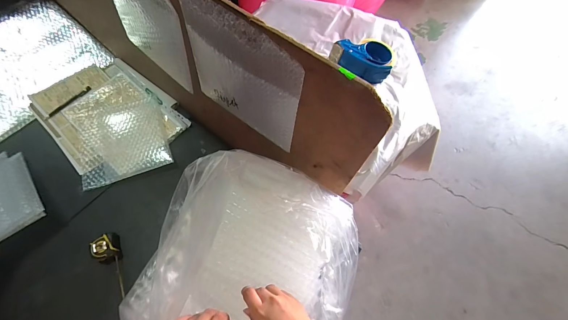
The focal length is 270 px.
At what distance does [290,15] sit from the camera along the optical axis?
0.792m

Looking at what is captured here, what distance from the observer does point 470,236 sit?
1396 millimetres

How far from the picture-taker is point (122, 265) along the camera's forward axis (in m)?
0.637

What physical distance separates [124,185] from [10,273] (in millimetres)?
279

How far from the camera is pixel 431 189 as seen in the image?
1516mm

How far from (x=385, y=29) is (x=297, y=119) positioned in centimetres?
57.0

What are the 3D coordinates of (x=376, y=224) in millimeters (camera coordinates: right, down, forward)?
(485, 335, 1410)

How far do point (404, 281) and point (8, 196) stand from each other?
148.6 centimetres

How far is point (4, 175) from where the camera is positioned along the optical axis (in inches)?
25.96

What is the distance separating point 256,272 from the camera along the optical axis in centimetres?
44.0

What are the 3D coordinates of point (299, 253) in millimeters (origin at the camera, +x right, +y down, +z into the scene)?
(27, 158, 457)

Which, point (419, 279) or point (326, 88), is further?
point (419, 279)

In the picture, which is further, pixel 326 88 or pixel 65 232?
pixel 65 232

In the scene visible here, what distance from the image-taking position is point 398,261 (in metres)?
1.338

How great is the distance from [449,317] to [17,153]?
1726mm

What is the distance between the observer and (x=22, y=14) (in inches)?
33.10

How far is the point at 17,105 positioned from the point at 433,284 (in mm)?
1757

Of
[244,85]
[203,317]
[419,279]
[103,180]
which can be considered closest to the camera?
[203,317]

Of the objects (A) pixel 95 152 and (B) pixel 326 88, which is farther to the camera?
(A) pixel 95 152

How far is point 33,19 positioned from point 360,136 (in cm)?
108.4

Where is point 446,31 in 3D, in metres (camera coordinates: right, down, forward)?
(1.238, -0.978, 2.050)

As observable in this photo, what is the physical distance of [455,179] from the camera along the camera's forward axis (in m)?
1.555

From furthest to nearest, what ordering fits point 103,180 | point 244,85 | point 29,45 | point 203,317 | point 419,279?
point 419,279 → point 29,45 → point 103,180 → point 244,85 → point 203,317
